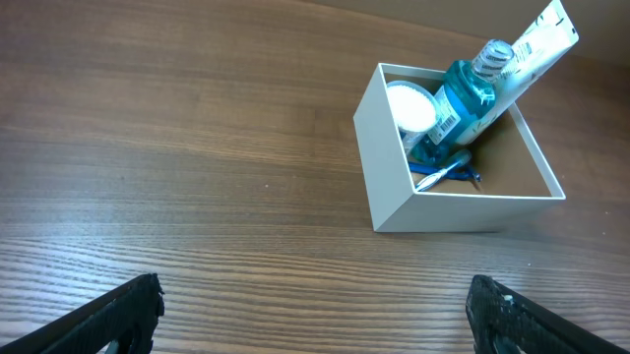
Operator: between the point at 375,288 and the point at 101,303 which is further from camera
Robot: point at 375,288
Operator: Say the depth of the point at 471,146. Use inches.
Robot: 19.2
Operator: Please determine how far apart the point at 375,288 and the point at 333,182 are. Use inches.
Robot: 5.4
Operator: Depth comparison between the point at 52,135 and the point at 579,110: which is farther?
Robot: point at 579,110
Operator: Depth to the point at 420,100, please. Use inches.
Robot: 16.0
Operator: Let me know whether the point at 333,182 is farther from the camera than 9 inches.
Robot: yep
